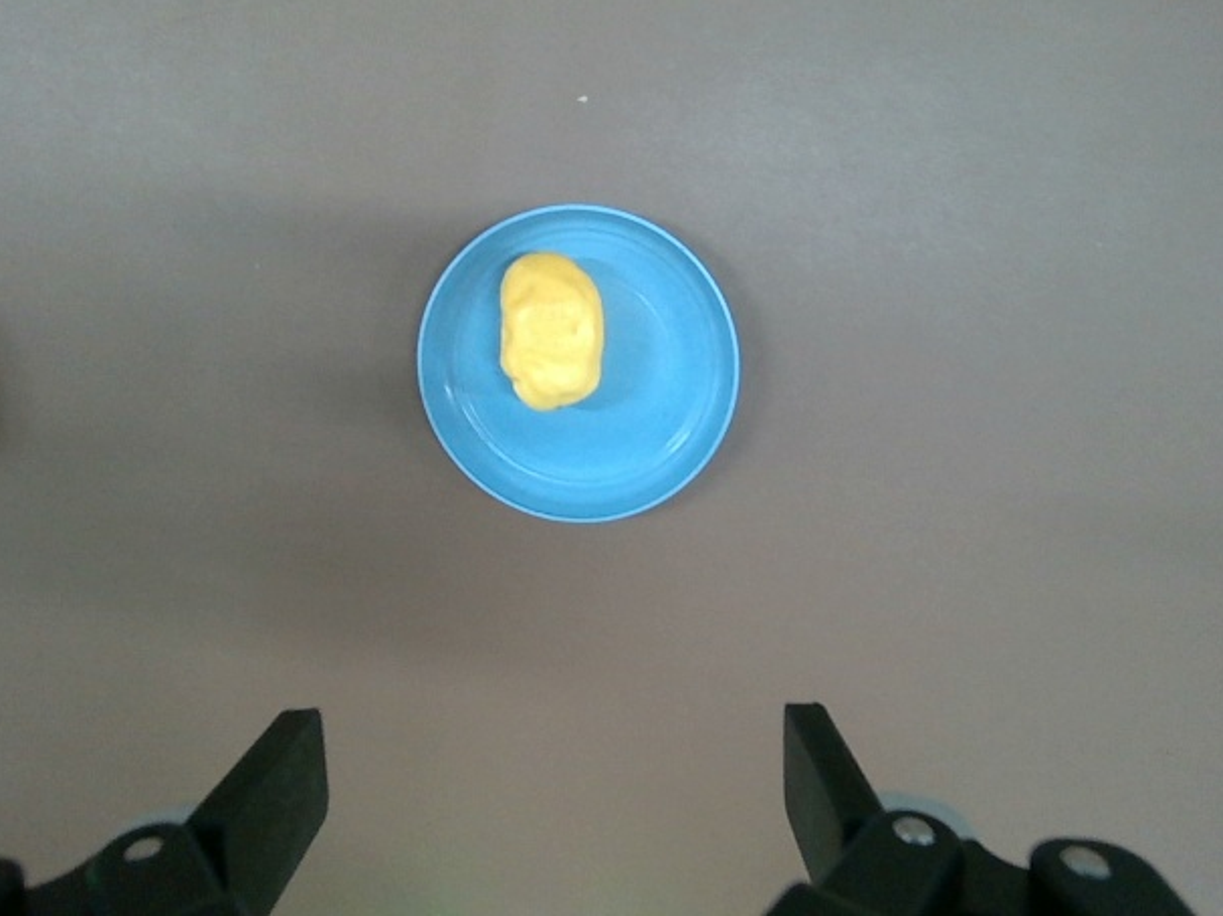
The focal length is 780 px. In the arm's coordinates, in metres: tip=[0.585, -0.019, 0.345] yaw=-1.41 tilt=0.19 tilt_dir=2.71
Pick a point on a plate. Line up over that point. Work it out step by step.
Plate: pixel (598, 461)
Where the gripper would land: (640, 384)
Error right in the picture ≈ -0.027 m
Error up in the picture ≈ -0.049 m
Picture right, in the arm's axes = (cos(yaw), sin(yaw)) = (cos(-1.41), sin(-1.41)) = (0.160, -0.987)
Picture up, in the arm's axes = (-sin(yaw), cos(yaw)) = (0.987, 0.160)
Move = error right · picture right + error up · picture up = -0.027 · (0.160, -0.987) + (-0.049) · (0.987, 0.160) = (-0.053, 0.019) m
Goal = tip + move = (0.585, -0.019) + (-0.053, 0.019) = (0.532, 0.000) m
Distance to move = √((-0.053)² + 0.019²) = 0.056 m
Lined up before moving (within 0.02 m)? 0.056 ≥ 0.02, so no
